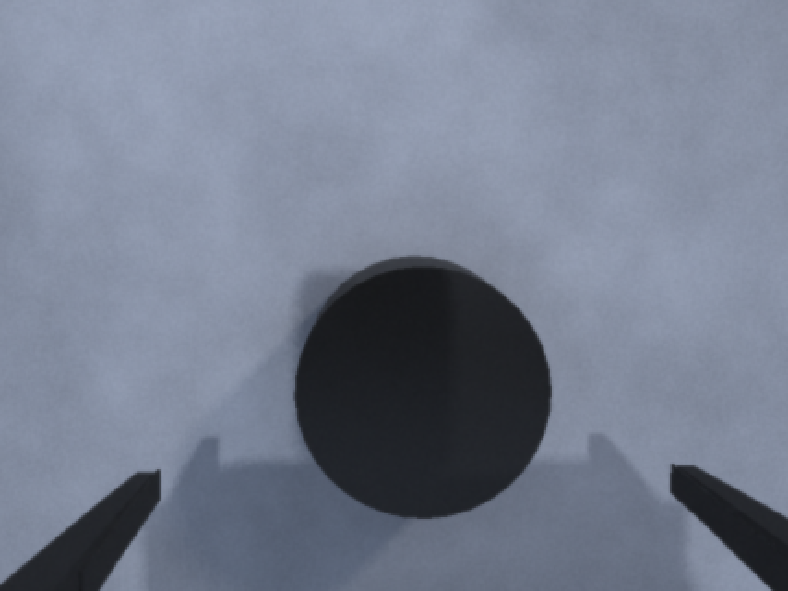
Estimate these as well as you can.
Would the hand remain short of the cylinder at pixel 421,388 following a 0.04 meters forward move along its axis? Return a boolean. false
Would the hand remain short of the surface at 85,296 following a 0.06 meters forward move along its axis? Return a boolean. false
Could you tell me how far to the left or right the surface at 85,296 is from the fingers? I'd say 8.2 centimeters left.
